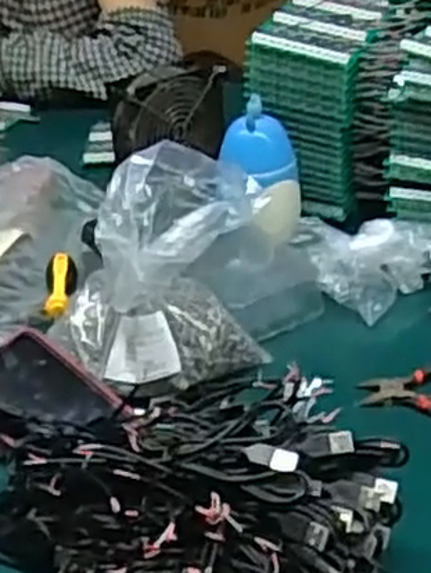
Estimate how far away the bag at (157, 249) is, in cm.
73.4
